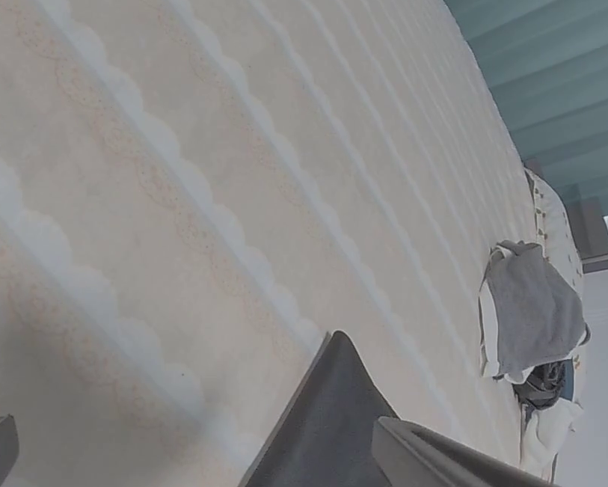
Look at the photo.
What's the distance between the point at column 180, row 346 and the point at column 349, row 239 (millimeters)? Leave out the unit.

159

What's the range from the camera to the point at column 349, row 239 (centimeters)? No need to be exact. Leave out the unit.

29

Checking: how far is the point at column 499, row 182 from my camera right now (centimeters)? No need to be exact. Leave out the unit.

85

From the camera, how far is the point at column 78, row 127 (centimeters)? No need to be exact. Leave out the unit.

14

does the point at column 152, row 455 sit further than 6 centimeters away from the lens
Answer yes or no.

yes

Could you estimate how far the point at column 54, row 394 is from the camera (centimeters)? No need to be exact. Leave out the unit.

11

